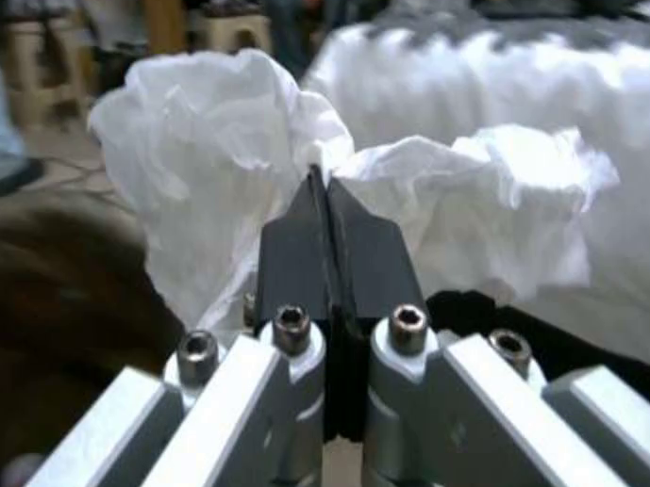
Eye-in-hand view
<question>Can you tell how far the point at (607, 3) is from the camera?</question>
<answer>Roughly 2.2 ft.</answer>
<question>Tell me if the point at (264, 25) is farther away than the point at (301, 56). Return a boolean.</question>
<answer>False</answer>
<question>closer to camera: the point at (30, 60) or the point at (491, 34)?</question>
<answer>The point at (491, 34).</answer>
